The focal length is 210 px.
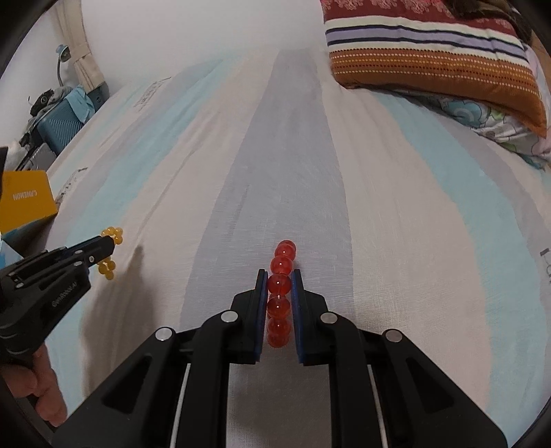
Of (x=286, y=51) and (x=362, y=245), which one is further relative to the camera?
(x=286, y=51)

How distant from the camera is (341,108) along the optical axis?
1.271 feet

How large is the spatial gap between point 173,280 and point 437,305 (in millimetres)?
251

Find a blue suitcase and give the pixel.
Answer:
(59, 124)

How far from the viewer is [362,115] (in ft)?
1.189

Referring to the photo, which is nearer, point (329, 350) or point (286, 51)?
point (329, 350)

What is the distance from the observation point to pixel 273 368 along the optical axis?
135mm

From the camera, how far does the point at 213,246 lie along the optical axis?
204 mm

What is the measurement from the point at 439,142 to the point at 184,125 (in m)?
0.532

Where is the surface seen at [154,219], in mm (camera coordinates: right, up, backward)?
(-162, 6, -235)

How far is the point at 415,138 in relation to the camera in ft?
1.005

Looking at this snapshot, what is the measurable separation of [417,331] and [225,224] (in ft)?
0.701

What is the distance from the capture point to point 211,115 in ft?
1.343

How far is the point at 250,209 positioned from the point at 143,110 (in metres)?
0.687

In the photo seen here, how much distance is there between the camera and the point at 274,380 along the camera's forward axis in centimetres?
12.9

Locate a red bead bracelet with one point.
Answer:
[281,286]

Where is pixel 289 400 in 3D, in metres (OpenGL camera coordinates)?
(0.006, -0.131, -0.118)

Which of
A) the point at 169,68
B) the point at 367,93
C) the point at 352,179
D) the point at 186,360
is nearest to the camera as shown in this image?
the point at 186,360

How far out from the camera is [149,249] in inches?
8.18
